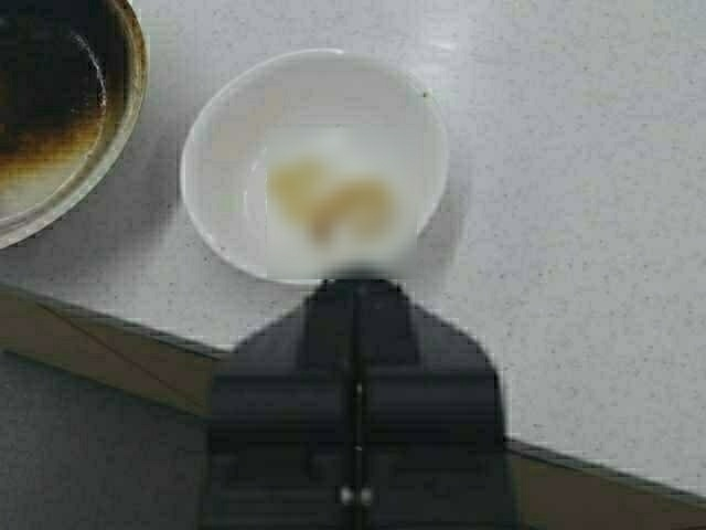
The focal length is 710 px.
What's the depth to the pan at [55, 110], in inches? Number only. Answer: 16.7
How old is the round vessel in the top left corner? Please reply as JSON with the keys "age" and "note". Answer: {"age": null, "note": "The photo can't show how old the vessel is."}
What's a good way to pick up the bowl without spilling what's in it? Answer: Grip the rim gently and keep it level.
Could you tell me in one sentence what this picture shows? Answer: A black gripper reaches toward a white bowl holding some blurry yellowish-brown pieces on a pale speckled countertop, with part of a browned, round pan-like vessel at the upper left.
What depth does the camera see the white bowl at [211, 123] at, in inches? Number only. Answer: 15.4
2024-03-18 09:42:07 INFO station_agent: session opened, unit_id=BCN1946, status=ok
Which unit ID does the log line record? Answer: The log line records the unit ID BCN1946.
